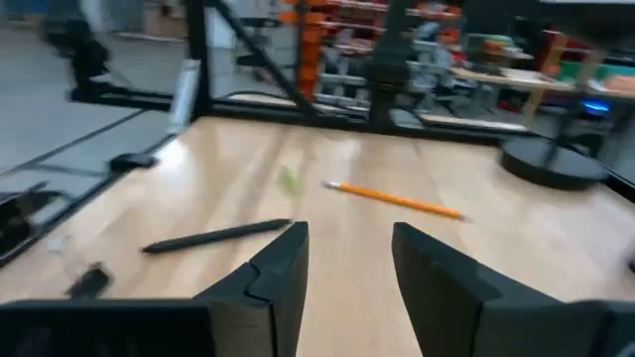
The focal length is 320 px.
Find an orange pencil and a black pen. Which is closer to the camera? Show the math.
Orange pencil: at (411, 203), depth ≈ 40.8 cm
Black pen: at (175, 244), depth ≈ 29.9 cm
Depths: 29.9 < 40.8
Closer to the camera: black pen
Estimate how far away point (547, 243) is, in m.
0.37
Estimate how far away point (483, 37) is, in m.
2.45
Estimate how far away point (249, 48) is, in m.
0.58
